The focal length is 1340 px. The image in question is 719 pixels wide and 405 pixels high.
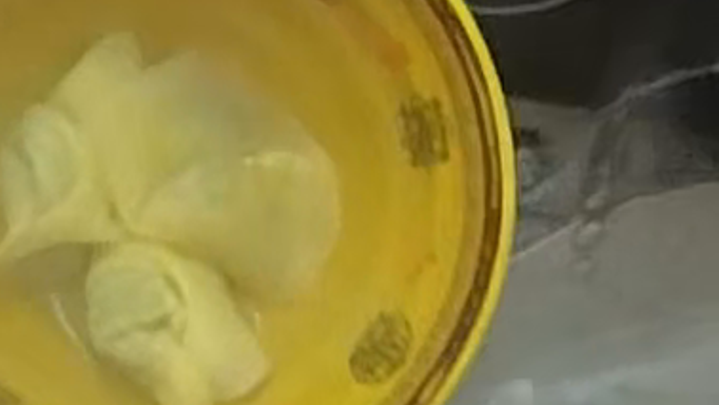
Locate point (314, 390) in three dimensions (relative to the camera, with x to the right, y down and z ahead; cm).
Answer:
(-1.2, 4.9, 35.4)

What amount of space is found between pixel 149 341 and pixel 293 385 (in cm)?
4.0

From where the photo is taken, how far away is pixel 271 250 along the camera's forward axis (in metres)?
0.368

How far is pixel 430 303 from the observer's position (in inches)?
13.83

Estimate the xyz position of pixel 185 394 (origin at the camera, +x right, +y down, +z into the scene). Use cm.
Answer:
(-4.6, 5.0, 35.2)

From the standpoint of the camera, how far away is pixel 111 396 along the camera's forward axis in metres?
0.360

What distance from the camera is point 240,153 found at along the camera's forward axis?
1.210 feet

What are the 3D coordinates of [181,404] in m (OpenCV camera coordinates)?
(-0.047, 0.053, 0.353)

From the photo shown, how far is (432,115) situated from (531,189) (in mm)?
273

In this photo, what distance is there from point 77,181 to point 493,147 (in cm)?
10.9

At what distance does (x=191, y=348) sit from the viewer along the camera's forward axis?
350 millimetres

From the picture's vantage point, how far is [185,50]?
0.377m

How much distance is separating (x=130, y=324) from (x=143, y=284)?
1.1 centimetres

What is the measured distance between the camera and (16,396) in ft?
1.132

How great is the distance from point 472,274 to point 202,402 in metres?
0.079

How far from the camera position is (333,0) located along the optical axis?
35.8cm

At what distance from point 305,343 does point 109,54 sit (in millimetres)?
96

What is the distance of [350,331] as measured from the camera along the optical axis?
36.1 centimetres
